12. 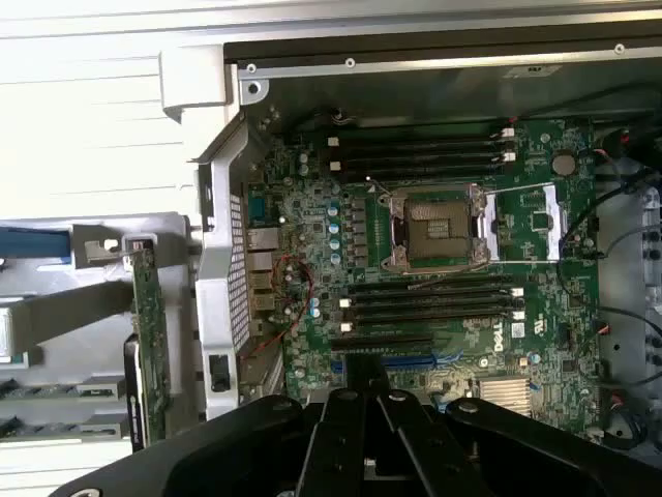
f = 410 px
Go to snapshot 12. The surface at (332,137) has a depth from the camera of 33.9 centimetres.
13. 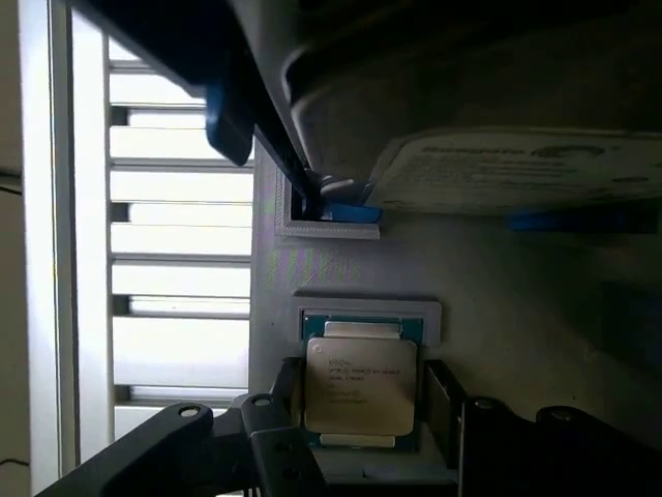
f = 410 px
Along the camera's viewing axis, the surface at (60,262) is 17.3 centimetres out.
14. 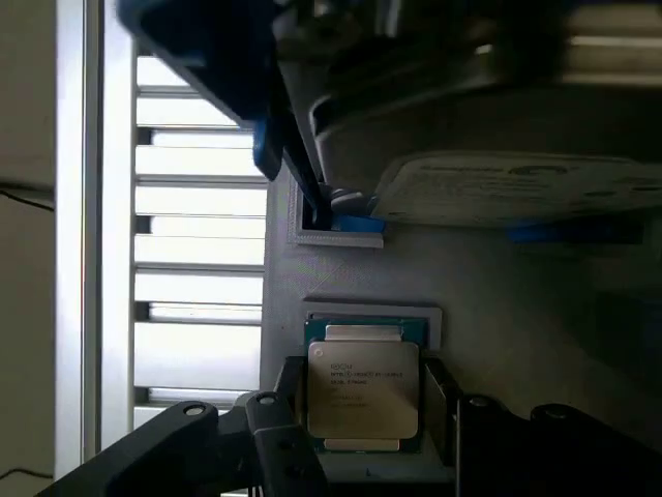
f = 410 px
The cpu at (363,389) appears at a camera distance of 14.8 centimetres.
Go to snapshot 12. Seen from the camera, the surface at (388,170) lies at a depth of 35.4 centimetres.
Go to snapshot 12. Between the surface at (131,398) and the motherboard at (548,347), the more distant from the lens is the motherboard at (548,347).
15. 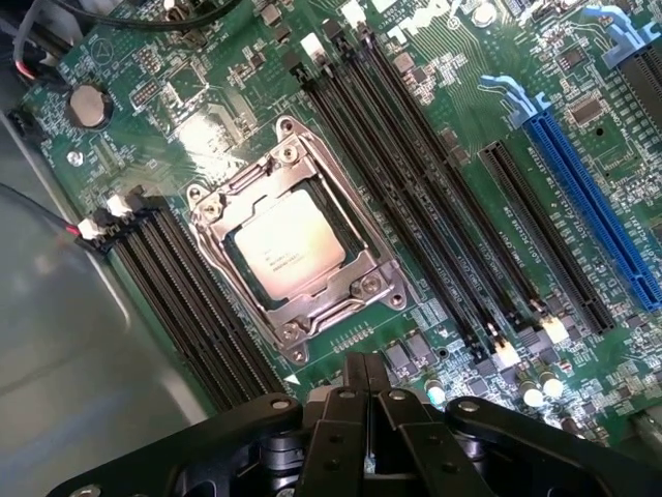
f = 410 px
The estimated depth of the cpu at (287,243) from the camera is 18.6 centimetres.
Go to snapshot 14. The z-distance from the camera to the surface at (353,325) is 16.1 centimetres.
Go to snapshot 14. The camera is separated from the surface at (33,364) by 34.0 centimetres.
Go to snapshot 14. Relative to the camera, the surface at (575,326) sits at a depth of 17.3 centimetres.
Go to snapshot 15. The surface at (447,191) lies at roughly 17.6 centimetres from the camera.
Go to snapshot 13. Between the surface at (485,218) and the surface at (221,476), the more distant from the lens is the surface at (485,218).
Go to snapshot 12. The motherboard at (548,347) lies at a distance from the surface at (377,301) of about 16.2 centimetres.
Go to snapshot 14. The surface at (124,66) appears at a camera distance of 18.3 centimetres.
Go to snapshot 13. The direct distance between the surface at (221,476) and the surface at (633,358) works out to 16.5 centimetres.
